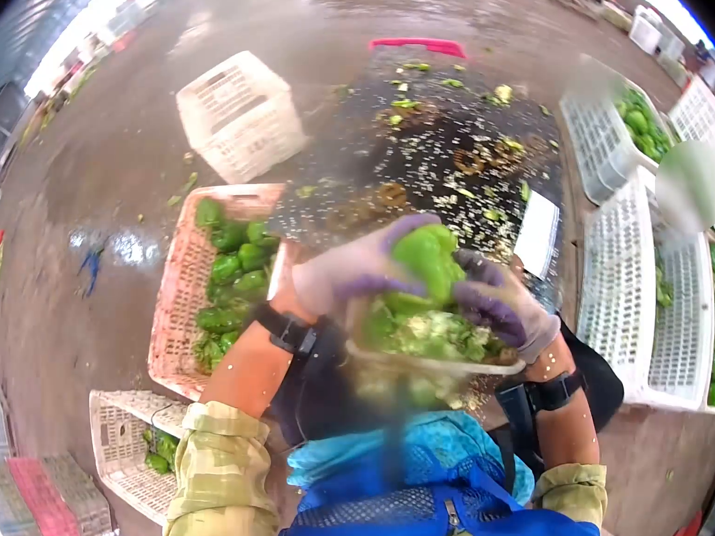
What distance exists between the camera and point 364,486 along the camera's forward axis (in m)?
0.29

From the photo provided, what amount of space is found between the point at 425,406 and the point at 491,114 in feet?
2.65

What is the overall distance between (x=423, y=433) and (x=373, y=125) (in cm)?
63.4

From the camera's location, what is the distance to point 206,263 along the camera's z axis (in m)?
0.79

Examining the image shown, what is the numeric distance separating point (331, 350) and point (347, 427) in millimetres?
255

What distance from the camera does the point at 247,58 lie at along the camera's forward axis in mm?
875

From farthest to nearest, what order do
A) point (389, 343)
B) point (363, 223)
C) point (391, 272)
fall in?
point (389, 343) → point (363, 223) → point (391, 272)

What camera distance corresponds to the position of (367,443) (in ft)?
1.15

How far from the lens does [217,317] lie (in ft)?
2.39

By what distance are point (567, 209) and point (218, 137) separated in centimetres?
118.0

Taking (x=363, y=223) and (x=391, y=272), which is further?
(x=363, y=223)

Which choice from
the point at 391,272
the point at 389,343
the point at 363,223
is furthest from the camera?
the point at 389,343

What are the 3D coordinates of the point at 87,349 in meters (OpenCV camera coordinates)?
(-1.255, 0.348, 0.841)

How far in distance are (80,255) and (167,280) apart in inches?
40.66

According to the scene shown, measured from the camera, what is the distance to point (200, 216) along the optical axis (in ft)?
2.29

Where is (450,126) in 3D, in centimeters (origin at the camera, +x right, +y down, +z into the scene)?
(22.5, -34.3, 60.7)

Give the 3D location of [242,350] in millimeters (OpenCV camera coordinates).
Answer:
(-107, 76, 244)

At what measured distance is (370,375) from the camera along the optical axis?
767mm

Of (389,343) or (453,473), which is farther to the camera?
(389,343)

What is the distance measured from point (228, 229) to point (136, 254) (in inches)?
23.95

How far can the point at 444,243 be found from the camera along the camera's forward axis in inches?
11.38

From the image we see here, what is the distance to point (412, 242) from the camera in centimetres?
28.6

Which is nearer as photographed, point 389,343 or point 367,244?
point 367,244
